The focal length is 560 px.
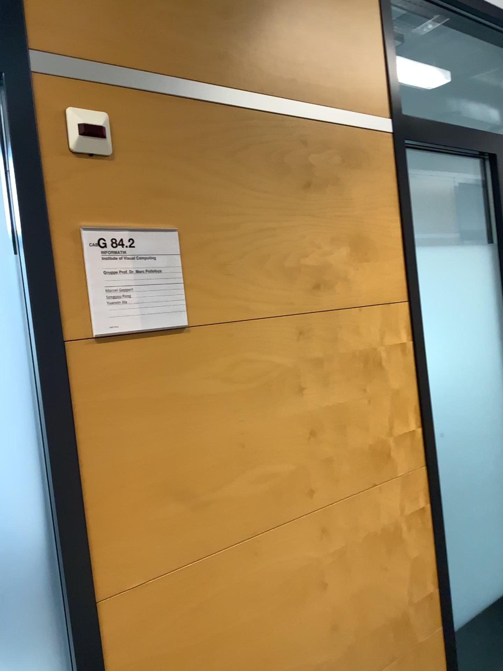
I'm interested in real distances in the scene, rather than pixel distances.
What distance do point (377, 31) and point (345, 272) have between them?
735mm

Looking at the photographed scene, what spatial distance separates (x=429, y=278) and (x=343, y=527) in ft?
2.85

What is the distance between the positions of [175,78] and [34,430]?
0.80m

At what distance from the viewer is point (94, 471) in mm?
1070

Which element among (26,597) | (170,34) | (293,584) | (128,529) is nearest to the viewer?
(26,597)

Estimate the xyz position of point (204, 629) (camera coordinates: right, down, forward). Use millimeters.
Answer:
(-99, 649, 1203)

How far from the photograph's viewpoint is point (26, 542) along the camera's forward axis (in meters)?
1.01

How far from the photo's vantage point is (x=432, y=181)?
15.0ft

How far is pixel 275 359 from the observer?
1.36 m

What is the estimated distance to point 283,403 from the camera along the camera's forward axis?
1.37 meters

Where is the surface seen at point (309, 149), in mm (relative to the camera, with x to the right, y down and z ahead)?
(155, -471, 1469)

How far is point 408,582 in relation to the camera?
1640 millimetres

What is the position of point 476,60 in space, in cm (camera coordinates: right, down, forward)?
(167, -198, 412)

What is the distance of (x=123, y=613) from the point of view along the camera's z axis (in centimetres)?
109

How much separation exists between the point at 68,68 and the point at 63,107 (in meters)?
0.08

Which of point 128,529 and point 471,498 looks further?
point 471,498

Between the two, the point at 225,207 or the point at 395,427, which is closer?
the point at 225,207

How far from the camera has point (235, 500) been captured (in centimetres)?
127

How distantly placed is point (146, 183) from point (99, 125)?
0.48 feet

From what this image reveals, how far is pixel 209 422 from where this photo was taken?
4.06ft

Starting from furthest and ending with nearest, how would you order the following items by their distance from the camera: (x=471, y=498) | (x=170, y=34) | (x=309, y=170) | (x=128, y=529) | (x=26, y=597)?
1. (x=471, y=498)
2. (x=309, y=170)
3. (x=170, y=34)
4. (x=128, y=529)
5. (x=26, y=597)

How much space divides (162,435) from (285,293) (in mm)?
472

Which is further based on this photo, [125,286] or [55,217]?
[125,286]
